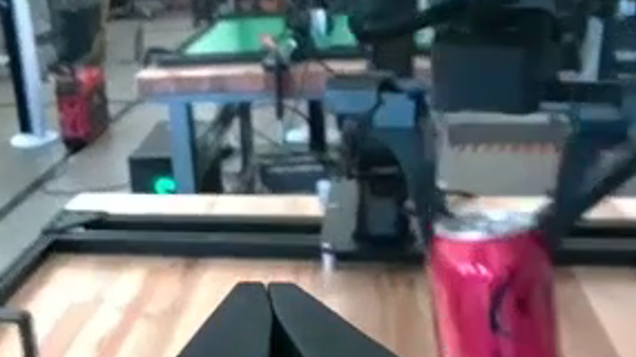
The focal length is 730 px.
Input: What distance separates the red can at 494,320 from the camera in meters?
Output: 0.39 m
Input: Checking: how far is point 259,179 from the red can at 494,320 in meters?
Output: 2.40 m
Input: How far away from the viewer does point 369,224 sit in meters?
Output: 0.75 m
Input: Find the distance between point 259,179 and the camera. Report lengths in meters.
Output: 2.77 m
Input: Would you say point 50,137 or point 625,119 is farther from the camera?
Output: Point 50,137
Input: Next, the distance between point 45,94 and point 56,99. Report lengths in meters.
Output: 0.34 m
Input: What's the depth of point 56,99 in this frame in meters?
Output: 4.26 m
